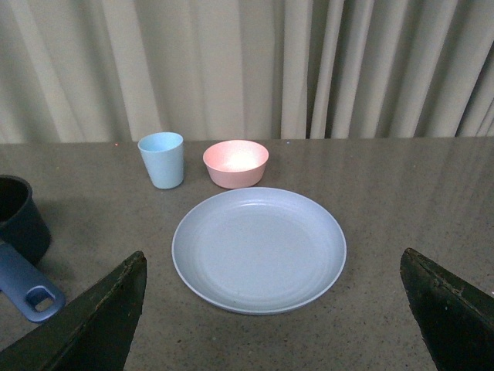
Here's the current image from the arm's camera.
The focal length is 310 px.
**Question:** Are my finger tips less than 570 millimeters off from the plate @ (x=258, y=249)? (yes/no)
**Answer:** Yes.

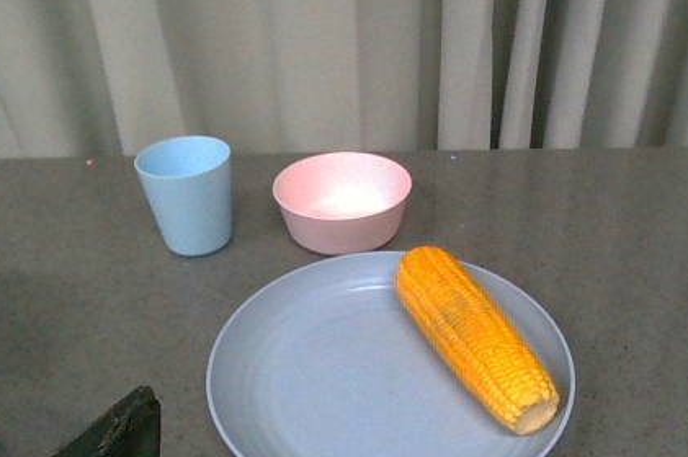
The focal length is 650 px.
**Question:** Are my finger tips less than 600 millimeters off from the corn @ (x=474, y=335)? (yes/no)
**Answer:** Yes.

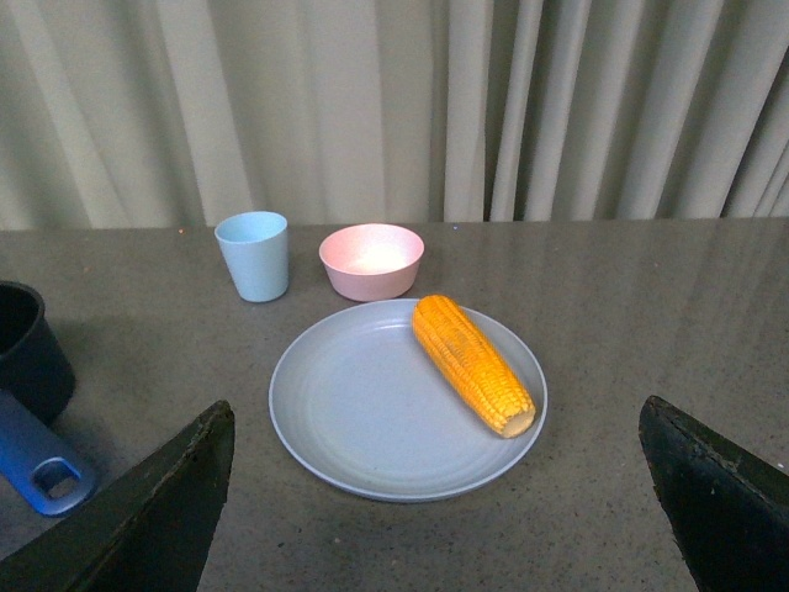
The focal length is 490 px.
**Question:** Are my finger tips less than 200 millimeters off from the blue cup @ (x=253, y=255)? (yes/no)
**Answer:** No.

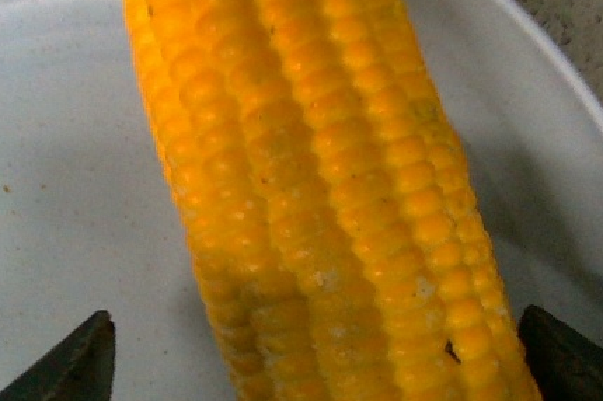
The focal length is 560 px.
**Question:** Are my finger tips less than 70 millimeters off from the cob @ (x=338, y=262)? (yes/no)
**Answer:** Yes.

